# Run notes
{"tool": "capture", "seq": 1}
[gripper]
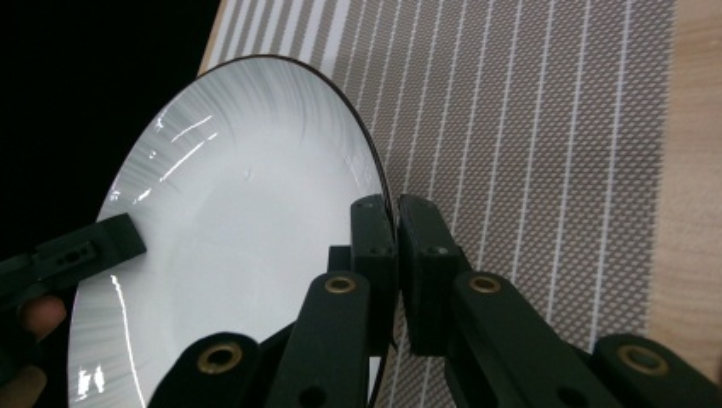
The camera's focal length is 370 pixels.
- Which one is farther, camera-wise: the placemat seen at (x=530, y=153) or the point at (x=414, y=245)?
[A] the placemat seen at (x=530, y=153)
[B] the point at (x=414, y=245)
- [A]
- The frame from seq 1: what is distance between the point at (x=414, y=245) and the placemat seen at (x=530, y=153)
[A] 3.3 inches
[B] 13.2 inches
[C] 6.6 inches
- [A]
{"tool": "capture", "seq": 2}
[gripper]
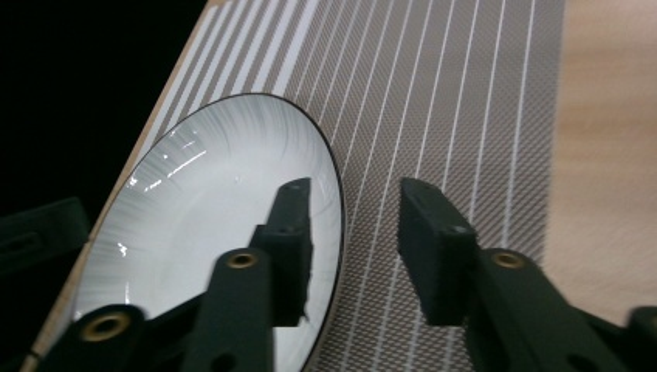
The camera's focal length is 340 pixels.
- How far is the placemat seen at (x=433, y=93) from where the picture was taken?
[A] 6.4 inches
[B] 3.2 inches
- [A]
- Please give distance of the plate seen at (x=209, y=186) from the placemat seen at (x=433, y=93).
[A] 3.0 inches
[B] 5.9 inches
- [B]
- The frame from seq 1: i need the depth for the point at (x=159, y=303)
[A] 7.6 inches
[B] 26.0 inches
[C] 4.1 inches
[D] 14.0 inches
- [A]
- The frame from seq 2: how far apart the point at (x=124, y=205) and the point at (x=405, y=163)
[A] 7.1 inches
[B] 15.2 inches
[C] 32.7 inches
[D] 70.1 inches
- [A]
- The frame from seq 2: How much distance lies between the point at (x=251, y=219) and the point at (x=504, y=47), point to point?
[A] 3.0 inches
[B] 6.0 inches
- [B]
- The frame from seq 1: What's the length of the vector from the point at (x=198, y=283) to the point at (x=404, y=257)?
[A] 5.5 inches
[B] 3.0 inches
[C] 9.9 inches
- [A]
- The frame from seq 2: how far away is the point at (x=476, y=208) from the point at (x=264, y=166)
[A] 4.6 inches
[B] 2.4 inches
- [A]
